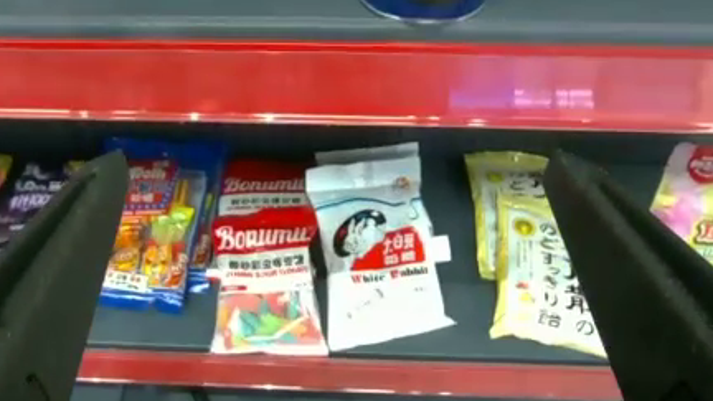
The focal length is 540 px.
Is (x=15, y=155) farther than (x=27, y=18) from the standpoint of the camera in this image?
Yes

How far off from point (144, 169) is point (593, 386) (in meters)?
0.583

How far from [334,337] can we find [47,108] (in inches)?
16.25

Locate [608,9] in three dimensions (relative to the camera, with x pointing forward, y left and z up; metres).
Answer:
(0.287, -0.123, 0.095)

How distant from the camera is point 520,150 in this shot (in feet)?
2.530

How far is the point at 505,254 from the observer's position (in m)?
0.663

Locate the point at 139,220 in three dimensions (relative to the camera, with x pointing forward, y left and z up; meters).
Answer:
(0.646, 0.265, -0.025)

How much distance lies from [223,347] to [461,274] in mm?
286

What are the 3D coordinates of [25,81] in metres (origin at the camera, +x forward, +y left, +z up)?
(0.260, 0.167, 0.060)

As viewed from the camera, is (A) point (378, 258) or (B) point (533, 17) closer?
(B) point (533, 17)

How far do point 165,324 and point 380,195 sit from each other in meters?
0.289

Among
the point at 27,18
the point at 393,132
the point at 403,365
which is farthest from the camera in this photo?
the point at 393,132

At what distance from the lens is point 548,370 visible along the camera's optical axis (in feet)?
2.039

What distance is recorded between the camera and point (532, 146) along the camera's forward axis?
0.767 metres

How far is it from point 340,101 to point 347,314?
0.379m

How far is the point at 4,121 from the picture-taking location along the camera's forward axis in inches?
27.58

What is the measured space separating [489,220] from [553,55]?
441 millimetres

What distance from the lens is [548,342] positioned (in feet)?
2.029

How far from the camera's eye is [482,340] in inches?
24.55

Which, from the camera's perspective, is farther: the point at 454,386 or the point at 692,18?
the point at 454,386

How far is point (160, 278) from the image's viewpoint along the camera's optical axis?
609mm

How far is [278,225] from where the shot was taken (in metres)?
0.641

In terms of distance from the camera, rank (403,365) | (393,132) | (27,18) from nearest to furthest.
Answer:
(27,18)
(403,365)
(393,132)
